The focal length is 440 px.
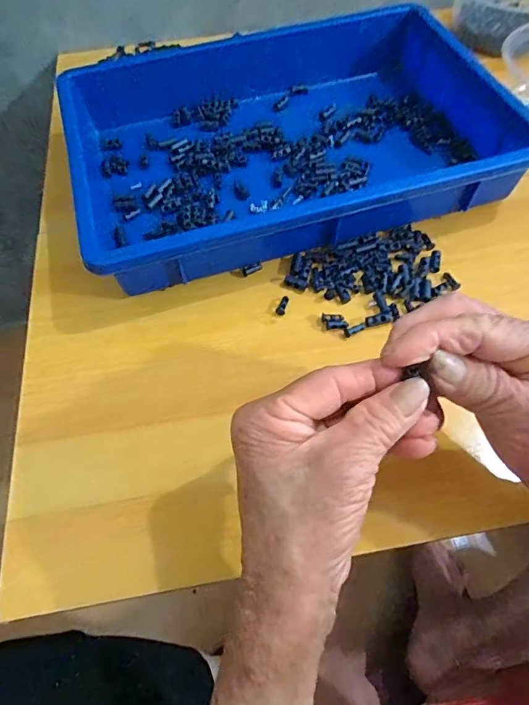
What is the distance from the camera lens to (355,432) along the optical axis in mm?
194

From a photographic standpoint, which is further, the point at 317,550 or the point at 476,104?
the point at 476,104

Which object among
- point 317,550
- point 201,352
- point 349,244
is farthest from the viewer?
point 349,244

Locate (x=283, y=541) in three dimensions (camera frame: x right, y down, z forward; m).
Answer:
(0.008, 0.076, 0.178)

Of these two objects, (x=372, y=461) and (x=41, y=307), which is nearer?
(x=372, y=461)

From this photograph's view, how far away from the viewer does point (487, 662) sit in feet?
1.717

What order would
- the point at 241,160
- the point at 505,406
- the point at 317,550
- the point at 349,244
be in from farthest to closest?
the point at 241,160
the point at 349,244
the point at 505,406
the point at 317,550

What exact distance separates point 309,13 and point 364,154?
0.262m

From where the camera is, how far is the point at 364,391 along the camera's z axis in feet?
0.684

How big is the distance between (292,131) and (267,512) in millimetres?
377

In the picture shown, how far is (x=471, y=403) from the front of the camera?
205 millimetres

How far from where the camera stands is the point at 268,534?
18.2 centimetres

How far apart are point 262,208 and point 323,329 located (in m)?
0.129

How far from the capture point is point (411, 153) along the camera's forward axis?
16.54 inches

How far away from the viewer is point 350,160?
416 mm

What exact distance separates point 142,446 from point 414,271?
0.246 metres

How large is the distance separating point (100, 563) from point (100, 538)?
0.014 metres

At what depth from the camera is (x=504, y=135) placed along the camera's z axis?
1.305 feet

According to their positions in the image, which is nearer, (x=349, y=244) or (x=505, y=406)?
(x=505, y=406)

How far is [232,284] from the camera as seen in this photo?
1.176 ft

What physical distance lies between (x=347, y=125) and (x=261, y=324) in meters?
0.244

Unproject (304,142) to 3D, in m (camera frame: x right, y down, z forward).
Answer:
(0.038, -0.201, 0.426)

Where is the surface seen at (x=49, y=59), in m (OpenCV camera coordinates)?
(-0.260, -0.354, 0.536)
